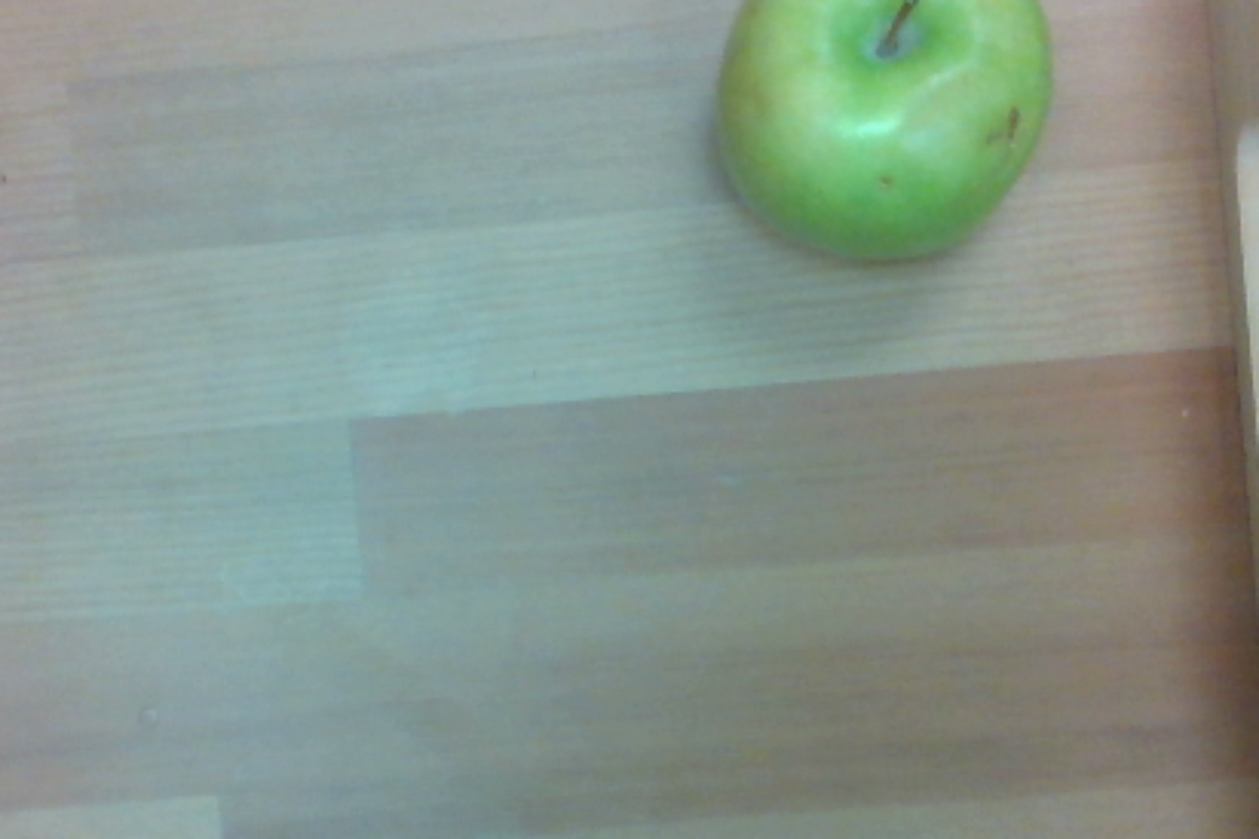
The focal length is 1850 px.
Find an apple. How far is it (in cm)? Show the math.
Location: (886, 71)
Edges: (734, 33), (1036, 134)
Span in the image = sqrt((1036 - 734)^2 + (134 - 33)^2) = 318 px
True span: about 6.7 cm
Depth = focal length * true span / span in the image = 1850 * 6.7 / 318 = 39.0 cm
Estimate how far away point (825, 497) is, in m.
0.437
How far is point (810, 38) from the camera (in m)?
0.386
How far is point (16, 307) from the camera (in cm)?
44.6
